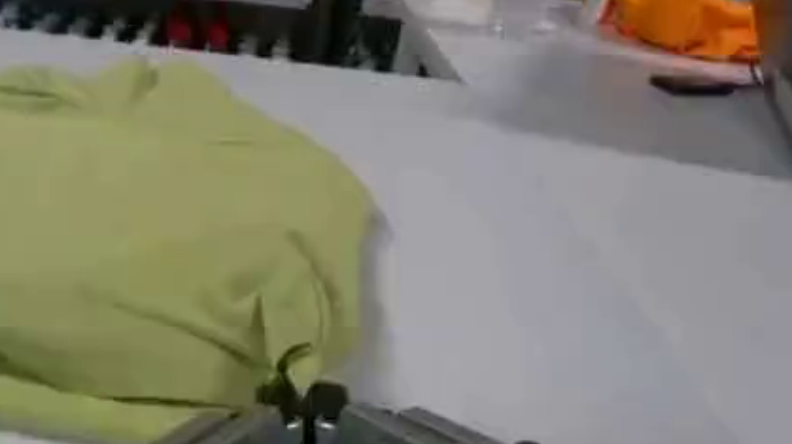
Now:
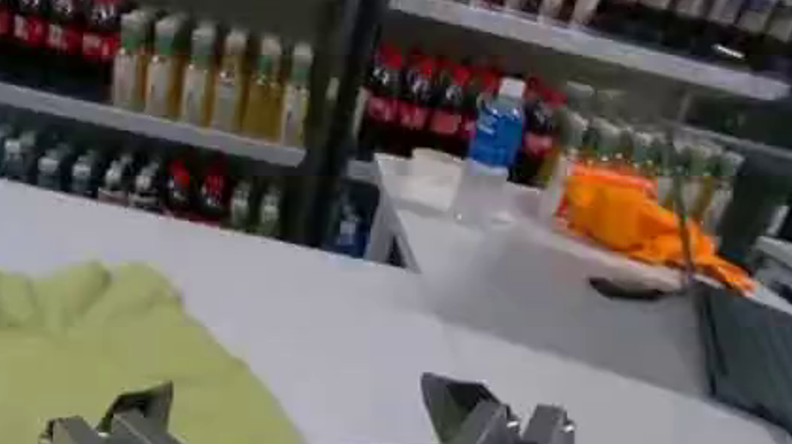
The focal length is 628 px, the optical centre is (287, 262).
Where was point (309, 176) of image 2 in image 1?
[319, 19]
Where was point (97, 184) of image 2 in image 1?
hidden
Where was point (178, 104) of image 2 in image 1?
out of view
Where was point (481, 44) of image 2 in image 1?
out of view
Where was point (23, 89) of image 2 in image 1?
out of view
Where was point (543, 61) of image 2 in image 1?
out of view
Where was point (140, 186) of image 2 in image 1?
hidden
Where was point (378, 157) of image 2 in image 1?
out of view
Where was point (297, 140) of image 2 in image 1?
out of view
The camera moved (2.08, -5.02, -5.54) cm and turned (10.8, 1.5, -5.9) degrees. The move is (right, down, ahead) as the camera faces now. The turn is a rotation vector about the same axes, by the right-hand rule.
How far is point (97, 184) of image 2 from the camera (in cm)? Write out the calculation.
Same point in image 1: hidden, so can't triangulate
Depth by eye ~ 143.3 cm
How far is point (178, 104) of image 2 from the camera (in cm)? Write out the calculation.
Same point in image 1: out of view, so can't triangulate
Depth by eye ~ 134.8 cm
